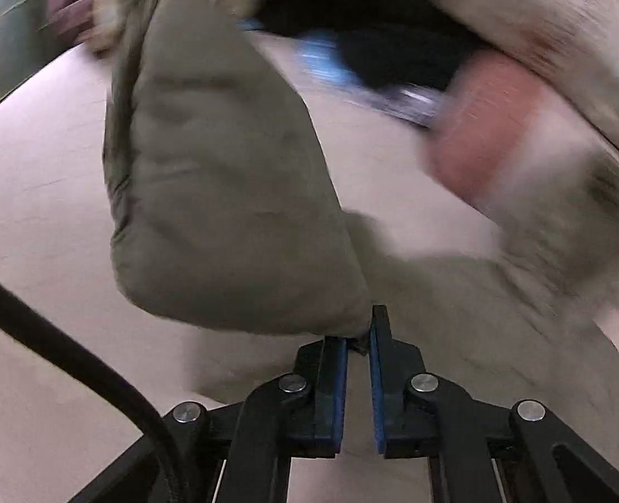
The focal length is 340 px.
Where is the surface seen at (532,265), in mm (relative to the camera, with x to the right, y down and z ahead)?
(265, 21, 348)

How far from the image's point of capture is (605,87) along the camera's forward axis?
311 millimetres

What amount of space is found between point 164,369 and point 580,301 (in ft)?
1.675

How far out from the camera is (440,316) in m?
0.325

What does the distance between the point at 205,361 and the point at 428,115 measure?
0.452m

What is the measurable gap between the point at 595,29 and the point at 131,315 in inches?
24.96

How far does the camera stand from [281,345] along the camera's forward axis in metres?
0.277

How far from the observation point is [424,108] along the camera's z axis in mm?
467

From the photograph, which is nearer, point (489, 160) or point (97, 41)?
point (97, 41)

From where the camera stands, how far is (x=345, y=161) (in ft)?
1.325

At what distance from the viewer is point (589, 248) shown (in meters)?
0.391

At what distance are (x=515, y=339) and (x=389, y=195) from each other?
235mm

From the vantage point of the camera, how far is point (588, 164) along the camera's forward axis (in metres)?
0.287

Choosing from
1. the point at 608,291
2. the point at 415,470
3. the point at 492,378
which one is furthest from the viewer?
the point at 608,291

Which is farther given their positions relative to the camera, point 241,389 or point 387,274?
point 387,274

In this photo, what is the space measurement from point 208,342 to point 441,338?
0.713 ft

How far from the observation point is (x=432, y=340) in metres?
0.309

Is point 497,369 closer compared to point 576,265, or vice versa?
point 497,369

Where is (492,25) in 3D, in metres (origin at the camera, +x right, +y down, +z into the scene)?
(0.252, -0.324, 0.360)

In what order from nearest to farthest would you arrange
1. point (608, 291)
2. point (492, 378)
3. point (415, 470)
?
point (415, 470) → point (492, 378) → point (608, 291)

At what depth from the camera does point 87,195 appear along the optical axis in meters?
0.285

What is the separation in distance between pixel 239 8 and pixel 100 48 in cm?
21.7

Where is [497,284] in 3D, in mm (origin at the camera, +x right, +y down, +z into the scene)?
(224, 43, 368)
